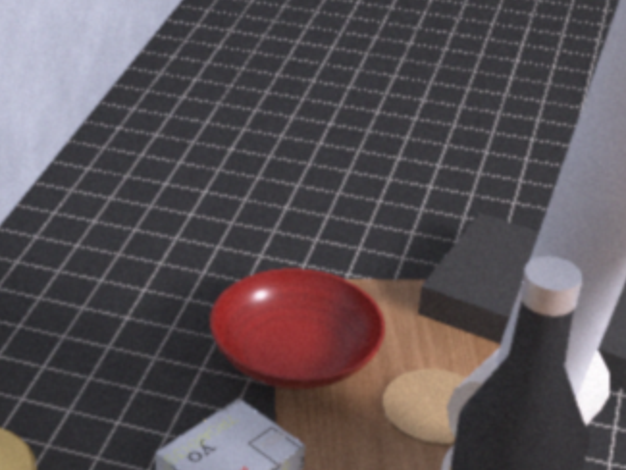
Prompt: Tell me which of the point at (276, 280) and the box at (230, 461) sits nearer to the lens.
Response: The box at (230, 461).

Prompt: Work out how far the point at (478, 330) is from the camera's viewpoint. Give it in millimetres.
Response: 1172mm.

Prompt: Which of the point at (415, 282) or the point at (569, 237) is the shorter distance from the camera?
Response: The point at (569, 237).

